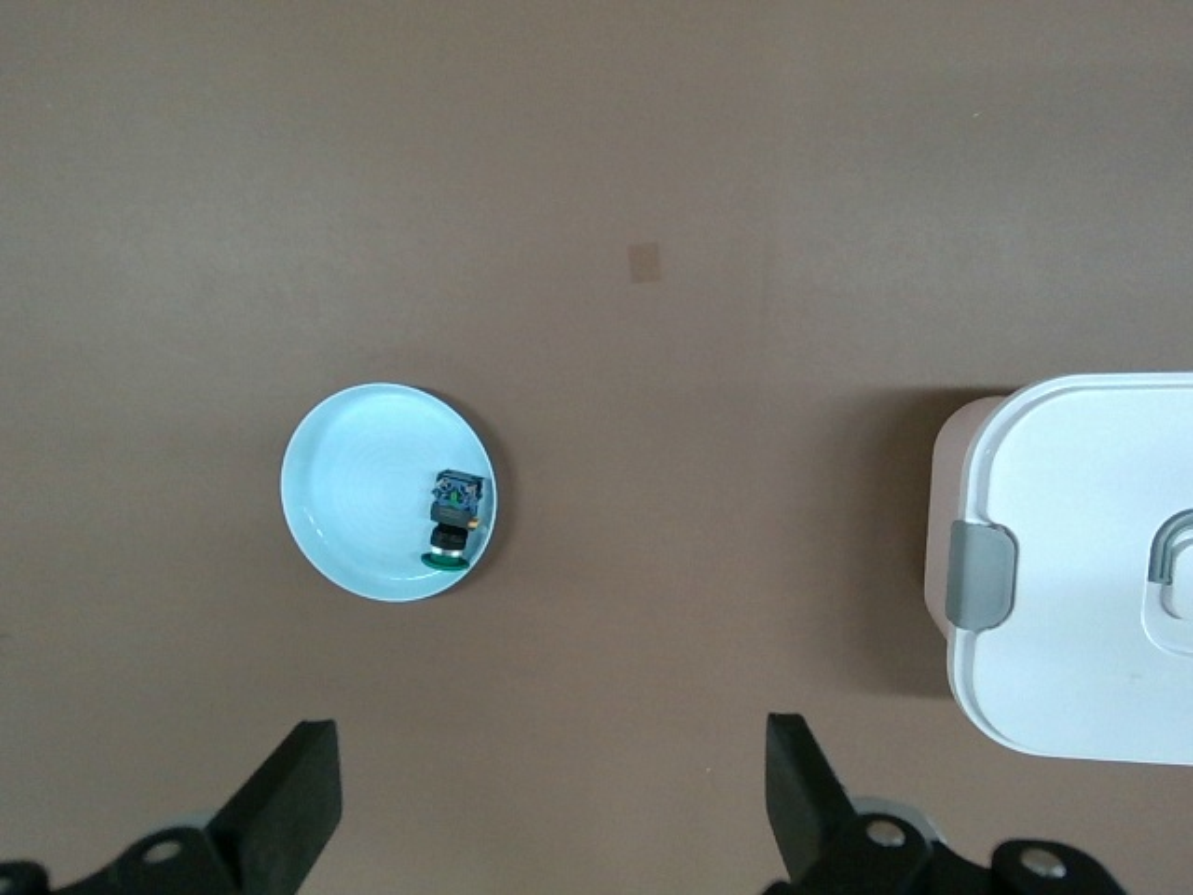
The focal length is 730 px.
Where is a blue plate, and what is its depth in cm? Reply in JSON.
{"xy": [366, 452], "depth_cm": 60.0}
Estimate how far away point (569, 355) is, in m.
0.57
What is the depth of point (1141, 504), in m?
0.41
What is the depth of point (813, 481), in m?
0.57
